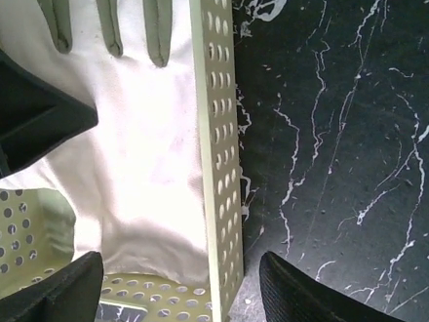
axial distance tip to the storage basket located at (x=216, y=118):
0.088 meters
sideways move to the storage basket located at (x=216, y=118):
Right 0.018 meters
